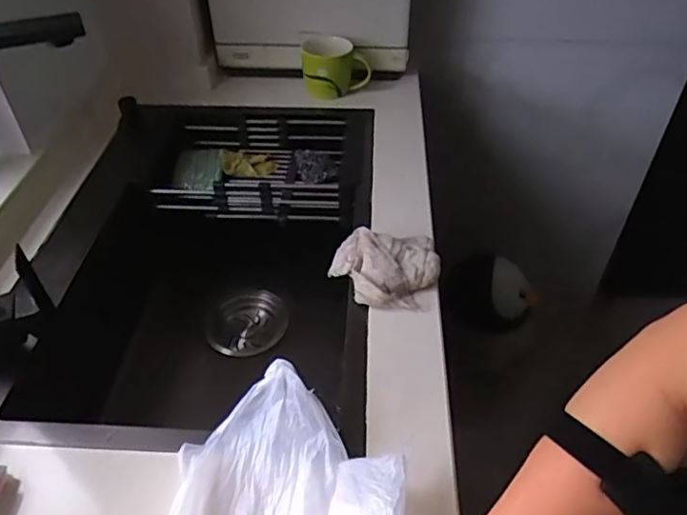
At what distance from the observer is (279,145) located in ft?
3.56

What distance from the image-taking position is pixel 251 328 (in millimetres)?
998

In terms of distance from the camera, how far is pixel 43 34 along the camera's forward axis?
17.18 inches

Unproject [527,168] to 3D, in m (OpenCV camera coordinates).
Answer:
(0.519, -0.253, 1.589)

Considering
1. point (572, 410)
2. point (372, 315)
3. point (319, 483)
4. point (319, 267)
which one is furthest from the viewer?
point (319, 267)

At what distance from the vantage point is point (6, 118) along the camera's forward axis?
0.81 metres

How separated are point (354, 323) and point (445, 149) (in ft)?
3.17

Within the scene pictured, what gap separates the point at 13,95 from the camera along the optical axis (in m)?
1.01

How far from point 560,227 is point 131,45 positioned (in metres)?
1.32

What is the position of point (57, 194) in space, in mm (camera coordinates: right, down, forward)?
(-478, -105, 937)

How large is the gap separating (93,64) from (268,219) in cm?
44.1

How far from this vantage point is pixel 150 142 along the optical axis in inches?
40.22

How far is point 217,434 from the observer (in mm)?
539

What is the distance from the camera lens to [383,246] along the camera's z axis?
0.72 m

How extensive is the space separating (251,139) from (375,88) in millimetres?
280

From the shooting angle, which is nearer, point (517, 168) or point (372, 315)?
point (372, 315)

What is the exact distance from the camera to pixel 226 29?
3.981 feet

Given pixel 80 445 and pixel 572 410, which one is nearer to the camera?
pixel 572 410

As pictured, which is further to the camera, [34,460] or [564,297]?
[564,297]

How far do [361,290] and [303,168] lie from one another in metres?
0.41

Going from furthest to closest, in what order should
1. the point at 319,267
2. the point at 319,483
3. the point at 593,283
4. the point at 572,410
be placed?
the point at 593,283 → the point at 319,267 → the point at 319,483 → the point at 572,410

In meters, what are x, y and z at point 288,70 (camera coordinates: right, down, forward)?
(-0.114, -0.386, 1.158)

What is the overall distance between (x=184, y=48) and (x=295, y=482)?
898mm
